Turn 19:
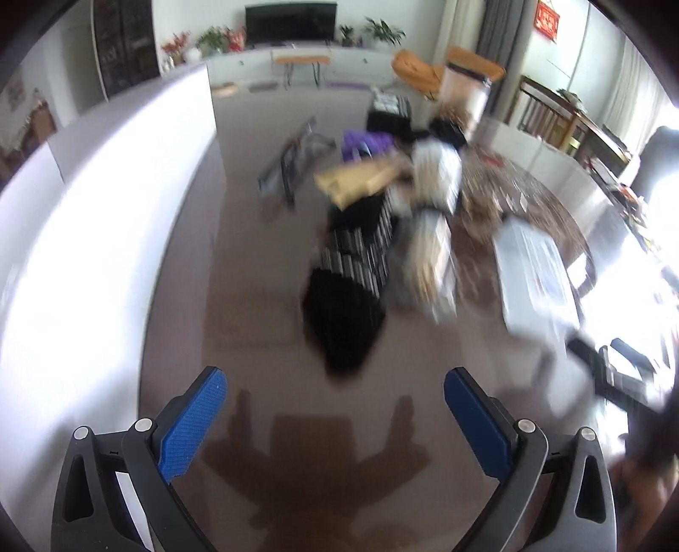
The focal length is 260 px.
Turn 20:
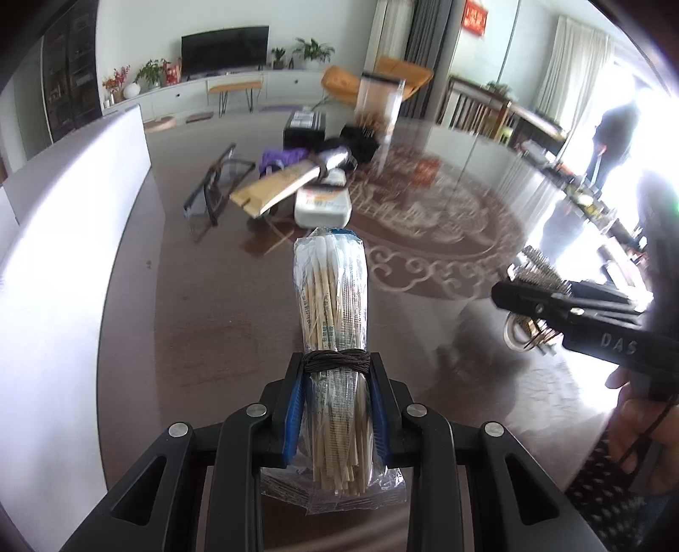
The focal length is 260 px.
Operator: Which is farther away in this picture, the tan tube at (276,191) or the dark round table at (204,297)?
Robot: The tan tube.
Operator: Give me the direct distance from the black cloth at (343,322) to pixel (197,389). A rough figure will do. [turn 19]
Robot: 3 in.
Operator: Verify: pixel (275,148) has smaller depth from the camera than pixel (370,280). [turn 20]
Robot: No.
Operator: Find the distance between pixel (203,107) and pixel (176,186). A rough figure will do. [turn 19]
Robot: 5 in.
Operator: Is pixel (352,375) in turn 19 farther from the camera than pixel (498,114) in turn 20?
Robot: No.
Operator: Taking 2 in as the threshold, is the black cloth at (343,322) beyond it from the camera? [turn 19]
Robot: Yes.
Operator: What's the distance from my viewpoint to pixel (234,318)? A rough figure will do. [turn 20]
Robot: 6 in.
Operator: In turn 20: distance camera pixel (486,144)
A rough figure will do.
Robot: 23 in.
